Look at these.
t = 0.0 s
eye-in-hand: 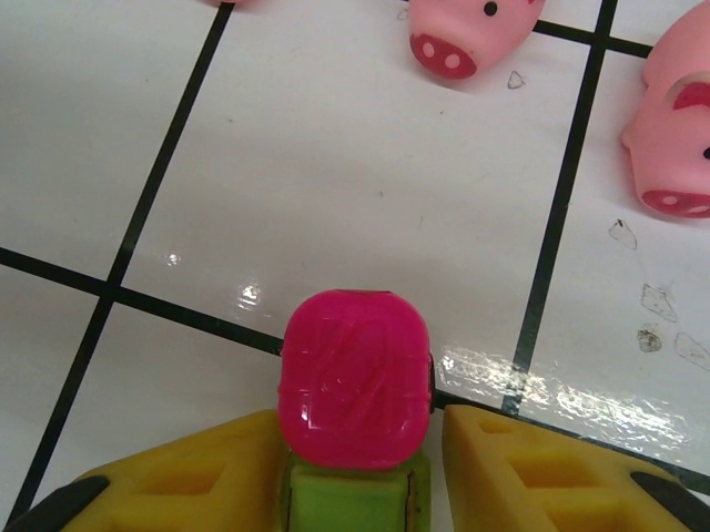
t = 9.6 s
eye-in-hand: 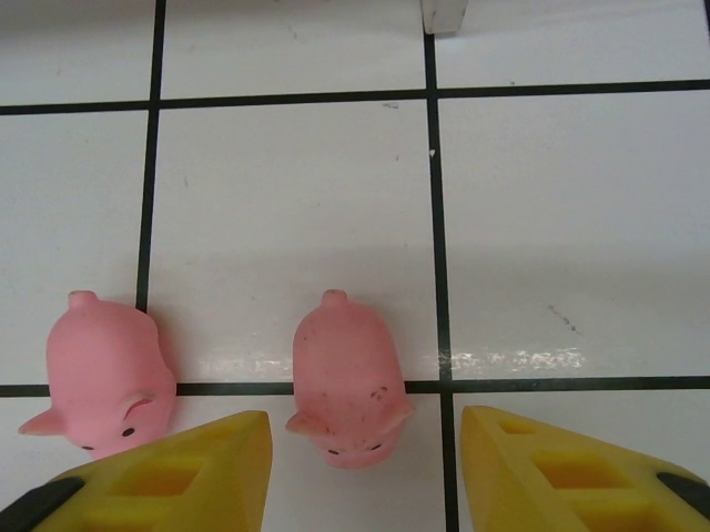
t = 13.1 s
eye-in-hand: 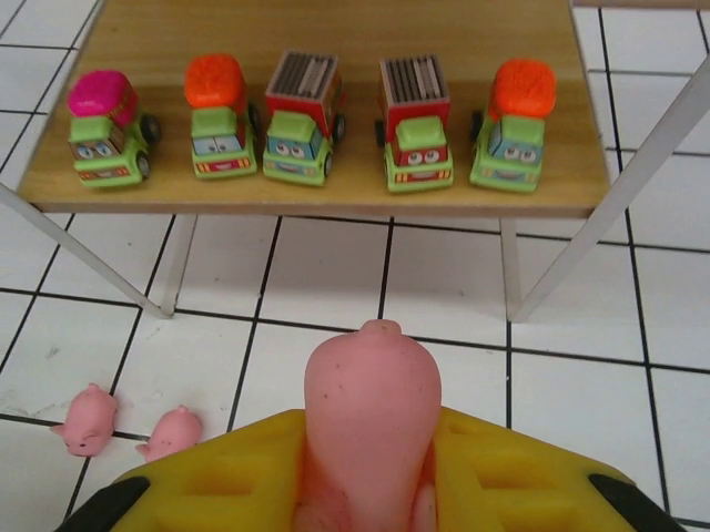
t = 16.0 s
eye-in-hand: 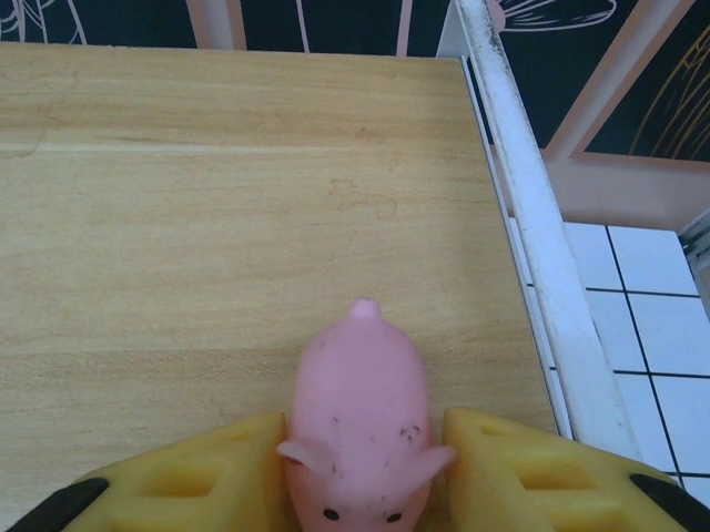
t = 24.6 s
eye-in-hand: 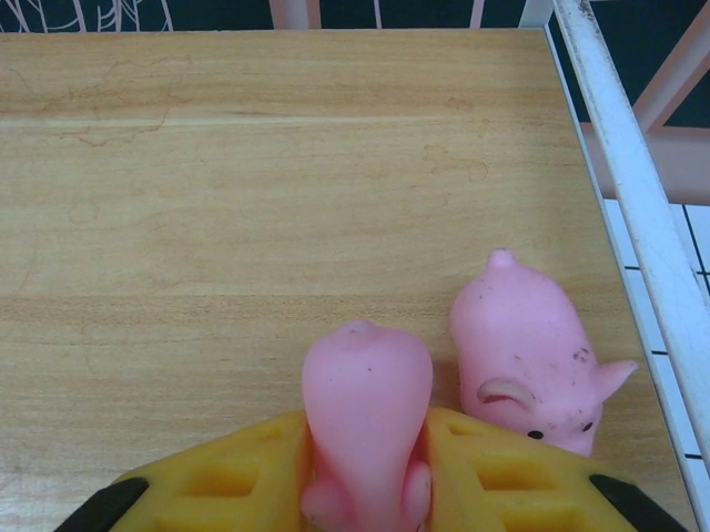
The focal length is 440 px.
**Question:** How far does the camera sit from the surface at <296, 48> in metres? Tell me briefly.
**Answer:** Its depth is about 0.178 m.

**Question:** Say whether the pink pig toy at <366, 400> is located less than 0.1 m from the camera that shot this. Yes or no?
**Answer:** yes

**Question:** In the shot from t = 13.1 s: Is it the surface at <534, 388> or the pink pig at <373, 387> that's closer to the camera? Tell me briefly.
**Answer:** Closer: the pink pig at <373, 387>

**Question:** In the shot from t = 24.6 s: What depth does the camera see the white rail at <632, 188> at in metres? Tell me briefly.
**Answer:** About 0.115 m from the camera.

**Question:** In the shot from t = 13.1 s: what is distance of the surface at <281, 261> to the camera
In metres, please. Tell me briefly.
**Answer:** Approximately 0.376 m.

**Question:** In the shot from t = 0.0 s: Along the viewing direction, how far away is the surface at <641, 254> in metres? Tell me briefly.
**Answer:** Around 0.104 m.

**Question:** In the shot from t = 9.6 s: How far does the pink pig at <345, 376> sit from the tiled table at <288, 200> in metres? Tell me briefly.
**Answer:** About 0.066 m apart.

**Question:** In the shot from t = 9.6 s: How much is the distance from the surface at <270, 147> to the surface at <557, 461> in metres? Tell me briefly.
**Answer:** Best guess: 0.128 m.

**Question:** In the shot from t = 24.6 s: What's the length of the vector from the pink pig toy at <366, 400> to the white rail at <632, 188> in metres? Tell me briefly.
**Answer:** Close to 0.092 m.

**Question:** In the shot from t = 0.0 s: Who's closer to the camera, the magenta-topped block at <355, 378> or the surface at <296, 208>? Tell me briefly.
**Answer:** The magenta-topped block at <355, 378> is nearer.

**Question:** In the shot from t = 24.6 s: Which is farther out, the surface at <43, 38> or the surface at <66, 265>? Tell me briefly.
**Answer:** Farther: the surface at <43, 38>

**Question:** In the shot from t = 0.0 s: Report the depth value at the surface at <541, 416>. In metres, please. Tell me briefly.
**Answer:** 0.098 m or so.

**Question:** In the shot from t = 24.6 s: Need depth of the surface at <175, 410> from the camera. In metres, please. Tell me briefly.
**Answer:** It's about 0.113 m away.

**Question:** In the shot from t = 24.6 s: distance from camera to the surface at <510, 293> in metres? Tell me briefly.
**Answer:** Its depth is about 0.101 m.

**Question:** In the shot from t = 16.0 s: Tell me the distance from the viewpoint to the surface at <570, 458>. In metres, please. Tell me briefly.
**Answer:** Maybe 0.068 m.

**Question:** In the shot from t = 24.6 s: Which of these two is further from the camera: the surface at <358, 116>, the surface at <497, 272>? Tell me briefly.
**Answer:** The farther one is the surface at <358, 116>.

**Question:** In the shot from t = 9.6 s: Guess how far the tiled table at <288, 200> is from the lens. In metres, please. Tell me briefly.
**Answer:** About 0.150 m from the camera.

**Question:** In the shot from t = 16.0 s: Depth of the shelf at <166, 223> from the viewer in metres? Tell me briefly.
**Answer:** The depth is 0.131 m.

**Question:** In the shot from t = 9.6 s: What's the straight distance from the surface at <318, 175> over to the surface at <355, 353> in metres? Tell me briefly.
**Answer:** ~0.066 m

